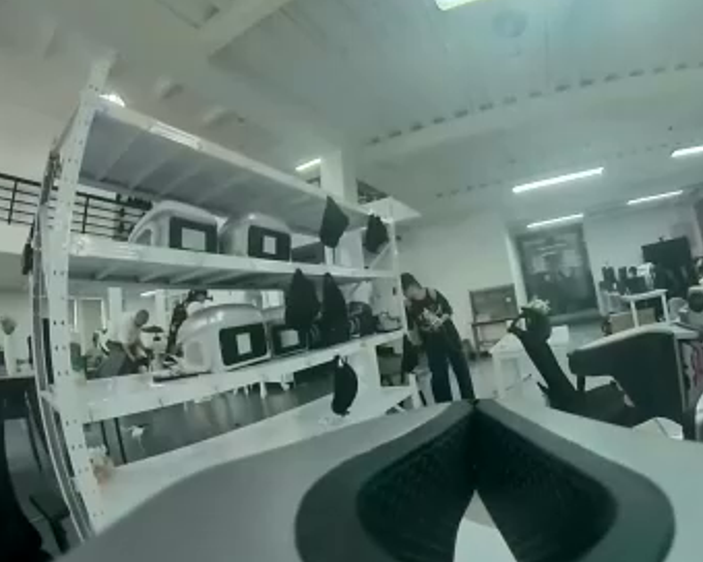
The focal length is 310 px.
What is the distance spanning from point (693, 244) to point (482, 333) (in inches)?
187.41

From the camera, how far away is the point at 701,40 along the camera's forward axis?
3.596ft

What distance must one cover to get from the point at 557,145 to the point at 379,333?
11.330 ft

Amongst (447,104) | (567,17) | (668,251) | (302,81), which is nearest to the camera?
(567,17)

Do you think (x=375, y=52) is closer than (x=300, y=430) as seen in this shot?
No

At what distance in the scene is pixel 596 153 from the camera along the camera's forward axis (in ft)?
11.423

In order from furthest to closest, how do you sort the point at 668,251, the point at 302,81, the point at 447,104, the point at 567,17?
1. the point at 668,251
2. the point at 447,104
3. the point at 302,81
4. the point at 567,17

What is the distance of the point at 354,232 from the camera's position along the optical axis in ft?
10.104

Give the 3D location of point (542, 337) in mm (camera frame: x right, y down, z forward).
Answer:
(988, 329, 1437)

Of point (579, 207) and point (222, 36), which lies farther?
point (579, 207)

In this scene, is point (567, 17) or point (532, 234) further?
point (532, 234)

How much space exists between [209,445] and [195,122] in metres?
3.075

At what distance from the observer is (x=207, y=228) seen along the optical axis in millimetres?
1448

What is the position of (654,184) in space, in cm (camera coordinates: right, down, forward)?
(544.6, -177.0, 376.9)

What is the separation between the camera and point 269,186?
1700mm

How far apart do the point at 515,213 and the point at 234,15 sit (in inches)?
201.76

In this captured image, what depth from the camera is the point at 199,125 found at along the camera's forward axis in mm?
3260

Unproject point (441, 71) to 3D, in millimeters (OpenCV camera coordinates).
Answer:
(649, -1777, 2229)

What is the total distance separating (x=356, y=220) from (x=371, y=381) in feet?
5.056

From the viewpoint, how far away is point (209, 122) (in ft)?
10.572

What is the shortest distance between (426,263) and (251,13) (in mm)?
4886

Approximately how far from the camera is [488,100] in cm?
258.5

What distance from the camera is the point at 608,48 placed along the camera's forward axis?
159.8cm
